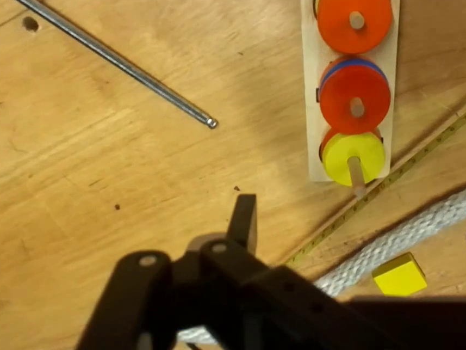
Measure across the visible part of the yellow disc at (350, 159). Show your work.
Real size ≈ 3.6 cm
Edges: (321, 160), (385, 159)
Size in pixels = sqrt((385 - 321)^2 + (160 - 159)^2) = 64 px
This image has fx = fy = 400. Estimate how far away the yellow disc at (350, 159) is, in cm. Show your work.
Depth = focal length * real size / size in pixels = 400 * 3.6 / 64 = 22.5 cm
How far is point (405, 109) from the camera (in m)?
0.26
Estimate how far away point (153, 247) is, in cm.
31.2
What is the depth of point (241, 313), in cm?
9.7
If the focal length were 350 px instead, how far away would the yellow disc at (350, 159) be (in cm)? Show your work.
Depth = focal length * real size / size in pixels = 350 * 3.6 / 64 = 19.7 cm
